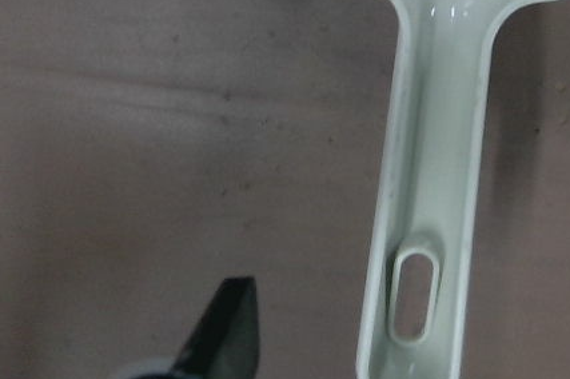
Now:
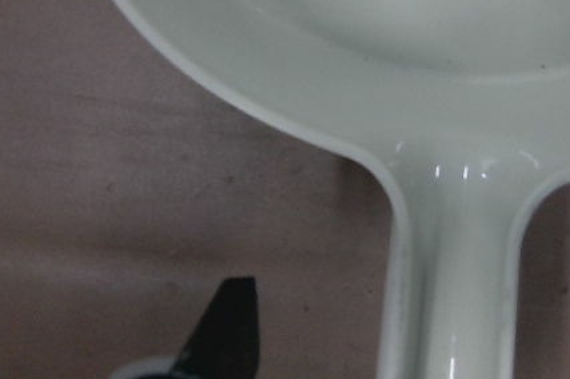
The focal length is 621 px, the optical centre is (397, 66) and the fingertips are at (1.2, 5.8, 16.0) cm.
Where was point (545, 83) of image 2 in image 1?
out of view
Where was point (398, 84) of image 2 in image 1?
out of view
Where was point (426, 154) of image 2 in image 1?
out of view
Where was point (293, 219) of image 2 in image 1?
[320, 68]
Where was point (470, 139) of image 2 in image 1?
out of view
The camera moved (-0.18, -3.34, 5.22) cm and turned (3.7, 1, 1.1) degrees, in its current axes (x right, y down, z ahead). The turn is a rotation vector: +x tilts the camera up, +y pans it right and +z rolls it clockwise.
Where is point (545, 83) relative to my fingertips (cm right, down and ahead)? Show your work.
Match in image 1: out of view, so can't triangulate
Depth ~ 19.7 cm
Right of the camera = (x - centre x) * depth / focal length = (545 - 397) * 19.7 / 621 = 4.7 cm
Down from the camera = (y - centre y) * depth / focal length = (83 - 66) * 19.7 / 621 = 0.5 cm
Offset = (right, down, depth) - fingertips = (4.7, 0.5, 19.7) - (1.2, 5.8, 16.0) = (3.5, -5.3, 3.7) cm
Between the fingers? no
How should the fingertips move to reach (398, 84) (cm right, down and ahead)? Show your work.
Match in image 1: out of view, so can't triangulate
Depth ~ 18.4 cm
Right of the camera = (x - centre x) * depth / focal length = (398 - 397) * 18.4 / 621 = 0.0 cm
Down from the camera = (y - centre y) * depth / focal length = (84 - 66) * 18.4 / 621 = 0.5 cm
Offset = (right, down, depth) - fingertips = (0.0, 0.5, 18.4) - (1.2, 5.8, 16.0) = (-1.2, -5.3, 2.4) cm
Between the fingers? no
